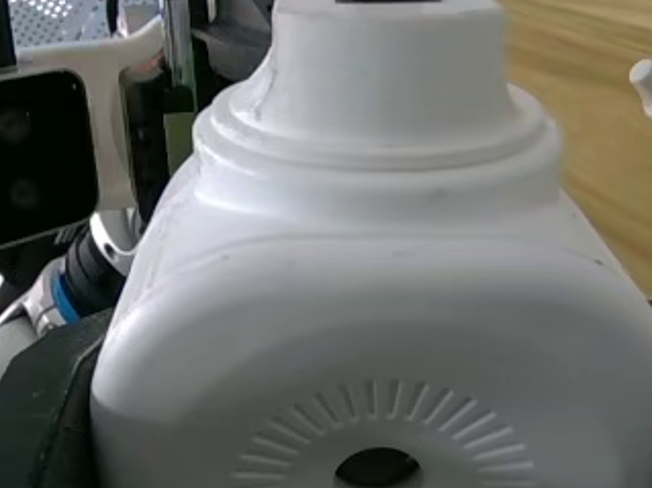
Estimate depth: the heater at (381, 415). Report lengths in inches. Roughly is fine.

3 in

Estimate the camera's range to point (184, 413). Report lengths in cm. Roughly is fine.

7 cm

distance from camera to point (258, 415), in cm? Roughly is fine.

7 cm

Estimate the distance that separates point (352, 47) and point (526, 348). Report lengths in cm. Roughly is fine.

3 cm

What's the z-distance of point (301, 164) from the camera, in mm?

72 mm

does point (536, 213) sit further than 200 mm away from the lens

nope

